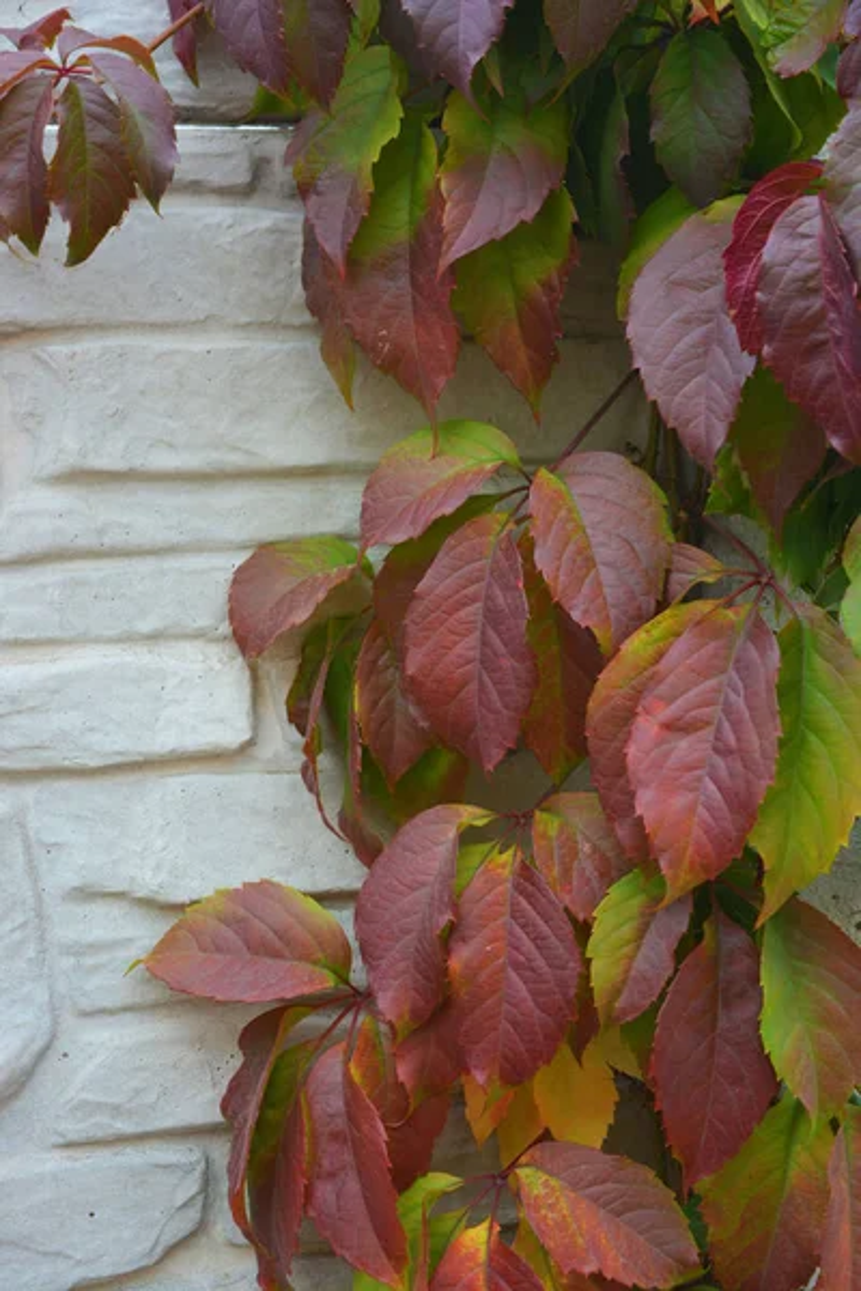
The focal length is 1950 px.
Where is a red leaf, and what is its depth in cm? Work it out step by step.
Position in the image: (707, 743)
Endpoints: (679, 896), (730, 609)
Apparent span = sqrt((730 - 679)**2 + (896 - 609)**2) = 291 px
True span ~ 9.2 cm
Depth = focal length * true span / apparent span = 1950 * 9.2 / 291 = 61.6 cm
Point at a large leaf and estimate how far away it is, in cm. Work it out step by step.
Position in the image: (405, 272)
Endpoints: (405, 119), (429, 414)
Apparent span = sqrt((429 - 405)**2 + (414 - 119)**2) = 296 px
True span ~ 10.3 cm
Depth = focal length * true span / apparent span = 1950 * 10.3 / 296 = 67.9 cm
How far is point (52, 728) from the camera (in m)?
0.713
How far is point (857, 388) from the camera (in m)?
0.590
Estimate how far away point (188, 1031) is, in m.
0.729
